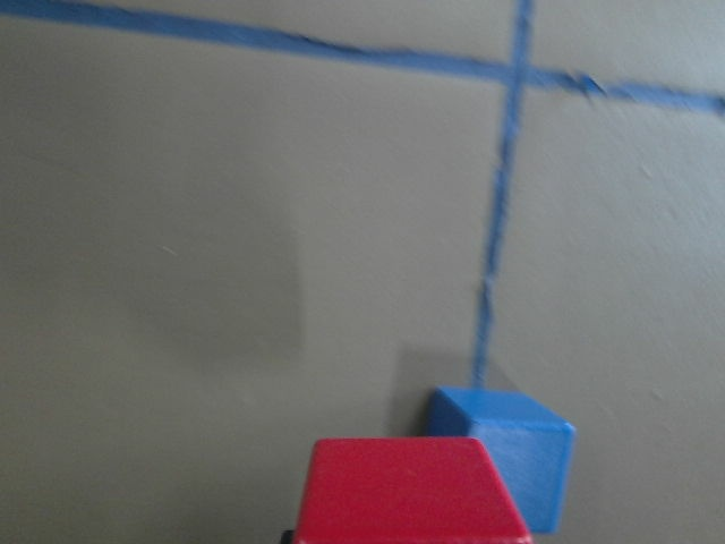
What's the 3D distance the spot at (156, 356) to the spot at (322, 153) (cm)?
12.1 cm
How far is the spot at (107, 25) to the spot at (349, 458) (cm)?
20.6 cm
Please report the distance between the lens and the spot at (156, 356). Measure in cm.
24.3 cm
Straight-line distance, the spot at (131, 59) to the spot at (52, 16) (cm)?
3.5 cm
Tell me the distance between the camera and the spot at (107, 25). Measure in cm.
22.6 cm
Which is nearer to the camera, would you say: the spot at (131, 59) or the spot at (572, 271)?
the spot at (131, 59)
Distance from camera to the spot at (322, 153): does it exceed 50 cm? Yes or no?
no
Is the spot at (52, 16) in excess of 10 cm from the lens? Yes or no?
yes
